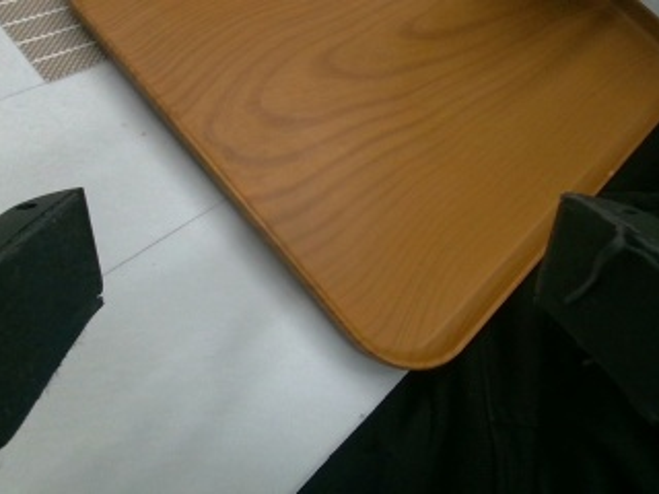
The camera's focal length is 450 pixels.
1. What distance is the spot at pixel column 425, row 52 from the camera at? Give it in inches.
Roughly 10.9 inches.
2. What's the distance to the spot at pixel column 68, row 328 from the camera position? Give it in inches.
Roughly 3.0 inches.
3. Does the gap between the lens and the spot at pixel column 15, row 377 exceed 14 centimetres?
No.
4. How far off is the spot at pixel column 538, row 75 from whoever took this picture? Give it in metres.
Roughly 0.306 metres.
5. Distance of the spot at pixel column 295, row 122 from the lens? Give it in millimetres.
Roughly 221 millimetres.
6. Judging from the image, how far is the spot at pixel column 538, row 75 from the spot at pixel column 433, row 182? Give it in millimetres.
Roughly 135 millimetres.
